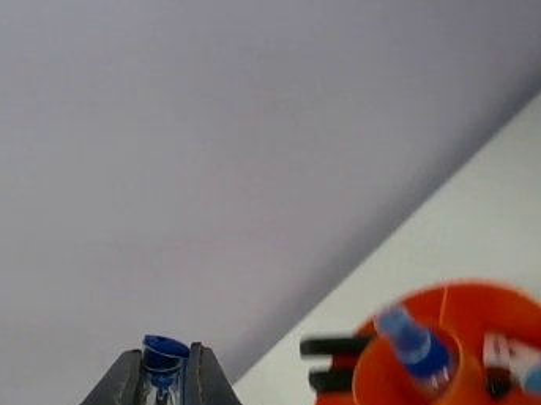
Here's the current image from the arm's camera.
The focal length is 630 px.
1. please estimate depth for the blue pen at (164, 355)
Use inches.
Approx. 5.5 inches.
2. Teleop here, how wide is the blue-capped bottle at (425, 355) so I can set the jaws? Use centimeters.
Approx. 2.1 centimeters.
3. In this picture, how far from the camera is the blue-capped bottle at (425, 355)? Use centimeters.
Approx. 29.6 centimeters.
